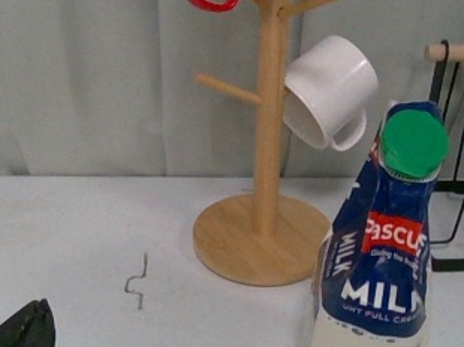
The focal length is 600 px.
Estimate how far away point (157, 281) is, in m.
0.49
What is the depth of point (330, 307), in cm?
31.2
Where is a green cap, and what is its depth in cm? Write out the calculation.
Position in the image: (415, 141)
Edges: (382, 136), (446, 152)
Size in pixels = sqrt((446 - 382)**2 + (152 - 136)**2) = 66 px
Real size ~ 2.9 cm
Distance from the camera = focal length * real size / size in pixels = 600 * 2.9 / 66 = 26.4 cm
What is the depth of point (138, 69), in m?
0.55
